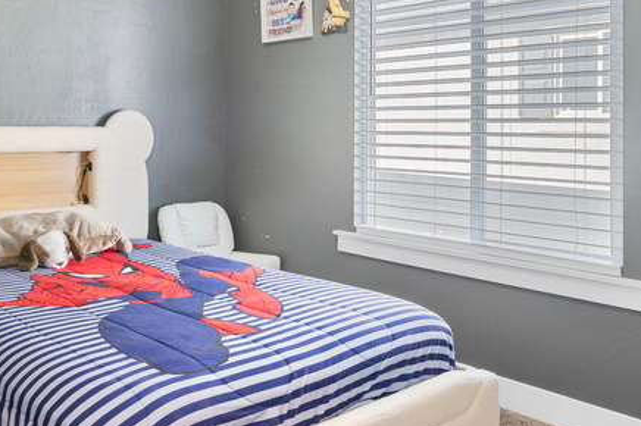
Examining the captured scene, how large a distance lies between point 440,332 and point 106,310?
1078 millimetres

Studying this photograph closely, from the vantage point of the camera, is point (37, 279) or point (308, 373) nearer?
point (308, 373)

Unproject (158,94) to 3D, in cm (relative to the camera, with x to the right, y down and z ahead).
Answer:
(-95, -69, 395)

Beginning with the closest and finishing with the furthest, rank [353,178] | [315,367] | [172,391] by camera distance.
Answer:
[172,391] → [315,367] → [353,178]

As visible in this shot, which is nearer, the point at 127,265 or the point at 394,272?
the point at 127,265

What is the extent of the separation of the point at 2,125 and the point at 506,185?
2.37 m

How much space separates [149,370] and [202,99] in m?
2.68

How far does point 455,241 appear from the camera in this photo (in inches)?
132

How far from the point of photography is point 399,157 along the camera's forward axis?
3.52 metres

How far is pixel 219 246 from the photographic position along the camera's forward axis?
13.8 feet

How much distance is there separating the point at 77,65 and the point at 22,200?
782 mm

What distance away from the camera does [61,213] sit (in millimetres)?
3133

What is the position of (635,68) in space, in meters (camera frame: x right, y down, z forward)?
(1.13, -0.55, 2.78)

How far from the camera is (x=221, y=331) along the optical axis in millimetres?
2119

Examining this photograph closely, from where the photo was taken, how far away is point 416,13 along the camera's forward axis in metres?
3.36

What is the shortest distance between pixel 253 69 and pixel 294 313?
2.16 meters

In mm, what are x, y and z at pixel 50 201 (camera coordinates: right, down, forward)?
(-1407, -49, 3487)

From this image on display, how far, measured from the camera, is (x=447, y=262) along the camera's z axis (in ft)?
11.1

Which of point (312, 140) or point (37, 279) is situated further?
point (312, 140)

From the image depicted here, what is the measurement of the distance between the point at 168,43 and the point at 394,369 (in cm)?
253

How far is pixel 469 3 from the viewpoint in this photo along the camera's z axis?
3174mm

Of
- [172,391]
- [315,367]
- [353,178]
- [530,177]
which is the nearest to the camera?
[172,391]

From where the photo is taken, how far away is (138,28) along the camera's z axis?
3.81m
